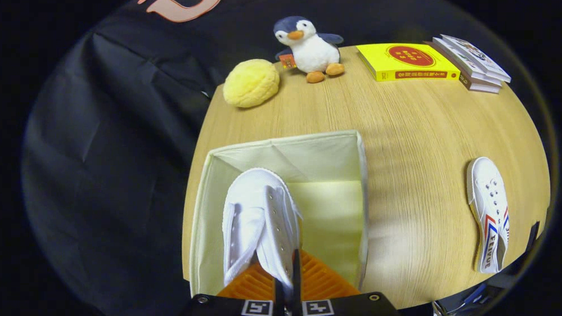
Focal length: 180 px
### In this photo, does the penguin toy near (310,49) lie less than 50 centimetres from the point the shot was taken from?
Yes

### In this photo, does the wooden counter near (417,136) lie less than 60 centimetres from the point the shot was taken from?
Yes

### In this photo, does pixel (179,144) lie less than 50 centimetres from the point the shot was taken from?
No

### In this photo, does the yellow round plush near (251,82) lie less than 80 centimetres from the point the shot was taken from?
Yes

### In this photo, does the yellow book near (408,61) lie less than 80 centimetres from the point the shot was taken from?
Yes

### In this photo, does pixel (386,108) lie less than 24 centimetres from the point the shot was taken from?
No

